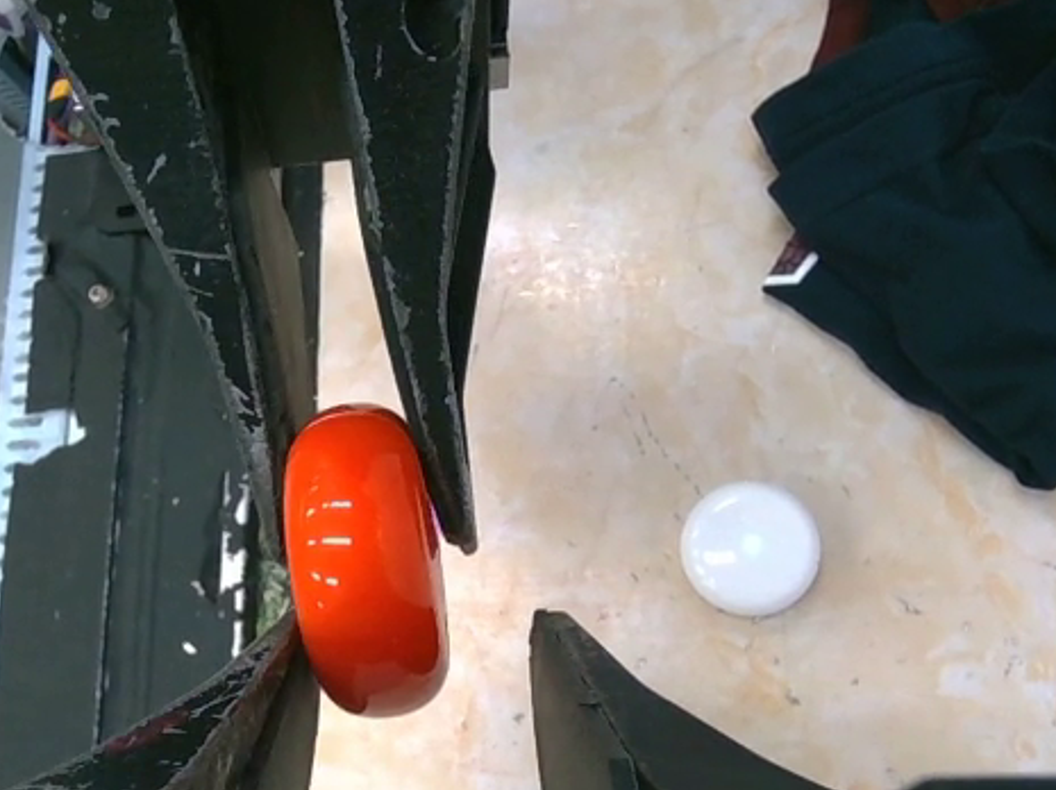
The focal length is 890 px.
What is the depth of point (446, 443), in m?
0.134
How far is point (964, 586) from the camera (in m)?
0.320
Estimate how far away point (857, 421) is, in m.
0.338
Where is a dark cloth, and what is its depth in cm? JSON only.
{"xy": [977, 160], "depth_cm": 30.8}
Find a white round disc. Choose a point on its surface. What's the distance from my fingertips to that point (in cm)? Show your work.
Where the fingertips would meet: pixel (431, 627), depth ≈ 14.9 cm
White round disc: pixel (750, 539), depth ≈ 31.9 cm
Ahead = object depth - fingertip depth = 31.9 - 14.9 = 17.0 cm
Right of the fingertips ≈ 11.0 cm
Down from the fingertips ≈ -0.9 cm
Straight-line distance = √(ahead² + right² + down²) = √(17.0² + 11.0² + (-0.9)²) = 20.3 cm
